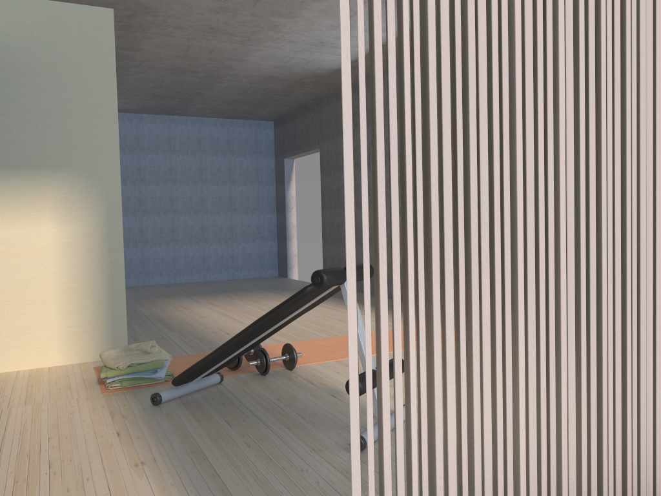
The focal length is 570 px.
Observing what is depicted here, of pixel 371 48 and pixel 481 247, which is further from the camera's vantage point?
pixel 481 247

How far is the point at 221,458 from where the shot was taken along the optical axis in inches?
92.2

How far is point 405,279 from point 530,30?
1.86 feet

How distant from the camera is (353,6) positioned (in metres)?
4.83

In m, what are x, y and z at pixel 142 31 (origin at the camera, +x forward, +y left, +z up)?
(5.32, 1.74, 2.01)

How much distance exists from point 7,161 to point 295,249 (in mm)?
6369

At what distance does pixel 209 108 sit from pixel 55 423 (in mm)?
6861

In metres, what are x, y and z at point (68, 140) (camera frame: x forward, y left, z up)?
(3.99, 1.83, 0.75)

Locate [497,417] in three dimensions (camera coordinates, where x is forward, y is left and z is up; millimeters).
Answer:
(1142, -333, -338)

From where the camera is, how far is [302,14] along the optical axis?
499 centimetres

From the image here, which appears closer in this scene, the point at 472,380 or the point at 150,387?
the point at 472,380

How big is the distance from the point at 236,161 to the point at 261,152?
50 cm

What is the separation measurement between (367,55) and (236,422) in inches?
184

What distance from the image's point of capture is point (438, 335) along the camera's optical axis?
1069 millimetres

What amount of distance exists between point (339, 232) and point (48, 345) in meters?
4.69

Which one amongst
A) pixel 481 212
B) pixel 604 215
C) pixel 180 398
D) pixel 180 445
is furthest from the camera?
pixel 180 398

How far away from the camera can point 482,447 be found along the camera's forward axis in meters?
1.15

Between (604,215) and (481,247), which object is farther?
(604,215)

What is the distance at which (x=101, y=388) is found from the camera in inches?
134

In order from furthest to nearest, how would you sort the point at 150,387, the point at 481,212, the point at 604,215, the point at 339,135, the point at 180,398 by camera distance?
the point at 339,135 → the point at 150,387 → the point at 180,398 → the point at 604,215 → the point at 481,212

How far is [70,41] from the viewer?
156 inches

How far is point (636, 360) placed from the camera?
52.0 inches

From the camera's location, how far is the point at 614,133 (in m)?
1.28
